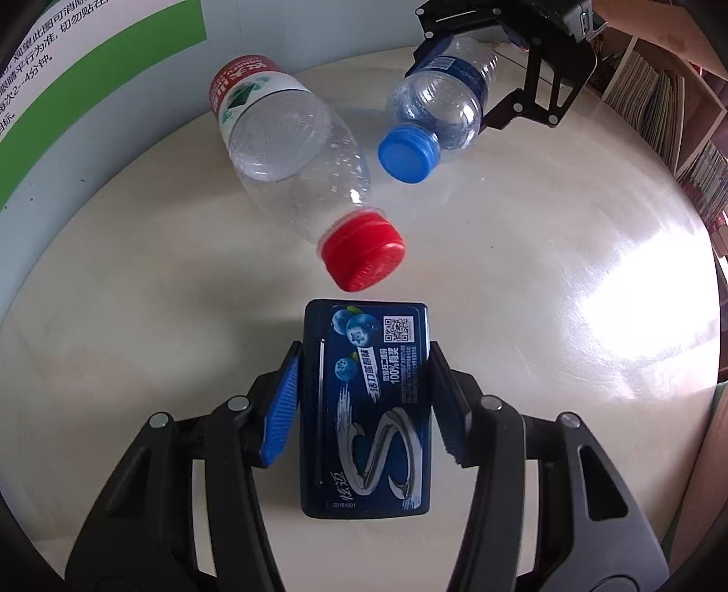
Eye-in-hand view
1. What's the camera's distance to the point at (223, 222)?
15.6 centimetres
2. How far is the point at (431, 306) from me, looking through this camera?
14.1 centimetres
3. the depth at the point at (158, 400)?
11.0 centimetres
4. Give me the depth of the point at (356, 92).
22.7 centimetres
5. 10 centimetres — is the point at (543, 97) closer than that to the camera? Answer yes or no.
No
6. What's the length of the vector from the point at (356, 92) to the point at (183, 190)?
18.3 centimetres
